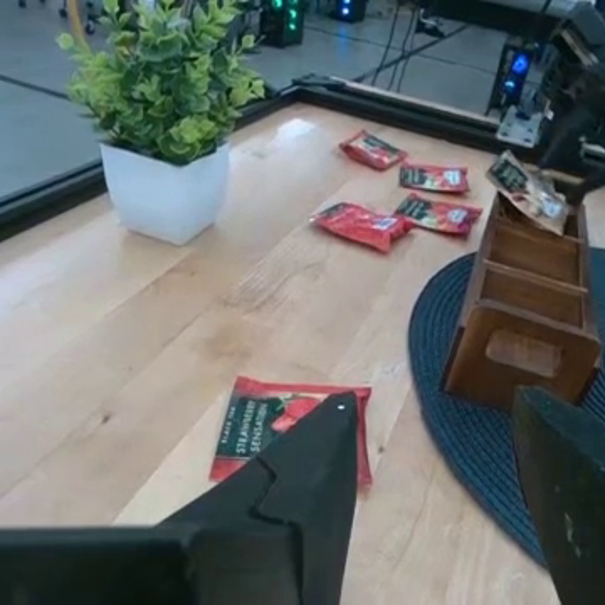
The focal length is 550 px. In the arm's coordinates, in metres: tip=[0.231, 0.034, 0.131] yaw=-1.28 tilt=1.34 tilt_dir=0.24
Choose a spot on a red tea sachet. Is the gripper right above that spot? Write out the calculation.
Red tea sachet: at (446, 217)
Going straight down, the gripper lands: below the picture
Error right in the picture ≈ 0.077 m
Error up in the picture ≈ 0.399 m
Picture right, in the arm's axes = (cos(yaw), sin(yaw)) = (cos(-1.28), sin(-1.28)) = (0.287, -0.958)
Picture up, in the arm's axes = (-sin(yaw), cos(yaw)) = (0.958, 0.287)
Move = error right × picture right + error up × picture up = 0.077 × (0.287, -0.958) + 0.399 × (0.958, 0.287) = (0.404, 0.041) m
New position = tip + move = (0.231, 0.034) + (0.404, 0.041) = (0.635, 0.075) m
Distance to move = √(0.404² + 0.041²) = 0.406 m
Lined up (within 0.02 m)? 0.406 ≥ 0.02, so no
